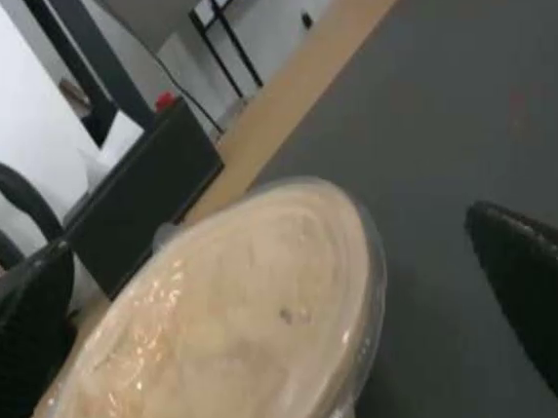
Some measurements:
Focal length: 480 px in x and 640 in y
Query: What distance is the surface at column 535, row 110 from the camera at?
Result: Approximately 30.0 cm
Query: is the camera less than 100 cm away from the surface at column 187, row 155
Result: Yes
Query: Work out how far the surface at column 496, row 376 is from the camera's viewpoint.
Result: Approximately 20.4 cm
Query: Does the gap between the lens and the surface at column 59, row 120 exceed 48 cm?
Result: Yes
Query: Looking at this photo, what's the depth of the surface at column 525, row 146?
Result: Approximately 28.4 cm
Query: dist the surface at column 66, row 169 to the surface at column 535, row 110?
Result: Approximately 62.4 cm
